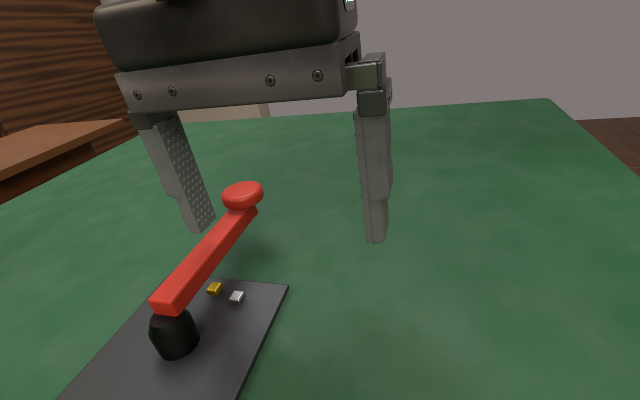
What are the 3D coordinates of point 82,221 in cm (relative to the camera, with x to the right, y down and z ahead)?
(-28.4, 2.6, 39.6)

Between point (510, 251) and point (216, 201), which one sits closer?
point (510, 251)

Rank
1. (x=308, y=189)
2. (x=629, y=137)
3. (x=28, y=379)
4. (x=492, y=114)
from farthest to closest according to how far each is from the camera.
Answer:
(x=629, y=137) > (x=492, y=114) > (x=308, y=189) > (x=28, y=379)

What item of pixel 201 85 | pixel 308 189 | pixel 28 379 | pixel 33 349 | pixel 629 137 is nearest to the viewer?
pixel 201 85

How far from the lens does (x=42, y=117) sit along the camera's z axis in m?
1.997

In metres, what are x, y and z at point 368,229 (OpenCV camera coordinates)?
(0.026, 0.016, 0.180)

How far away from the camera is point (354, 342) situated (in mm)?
201

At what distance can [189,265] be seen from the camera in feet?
0.727

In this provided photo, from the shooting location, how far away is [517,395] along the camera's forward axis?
16.2cm

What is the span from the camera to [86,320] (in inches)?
9.87

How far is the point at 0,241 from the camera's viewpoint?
38.2 centimetres

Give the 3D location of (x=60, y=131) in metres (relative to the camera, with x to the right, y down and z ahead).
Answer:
(-0.609, -0.161, 0.778)

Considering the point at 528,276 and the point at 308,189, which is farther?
the point at 308,189

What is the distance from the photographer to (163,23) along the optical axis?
136mm

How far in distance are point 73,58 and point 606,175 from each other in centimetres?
279.5

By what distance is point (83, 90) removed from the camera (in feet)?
7.330

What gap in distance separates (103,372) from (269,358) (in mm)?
103

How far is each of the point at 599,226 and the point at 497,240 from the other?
7.9cm

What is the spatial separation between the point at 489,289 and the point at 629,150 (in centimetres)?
258.7

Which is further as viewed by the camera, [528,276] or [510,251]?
[510,251]

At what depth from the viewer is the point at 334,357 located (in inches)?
7.65

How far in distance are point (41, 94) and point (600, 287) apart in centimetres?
265.9

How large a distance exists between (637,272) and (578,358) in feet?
0.294
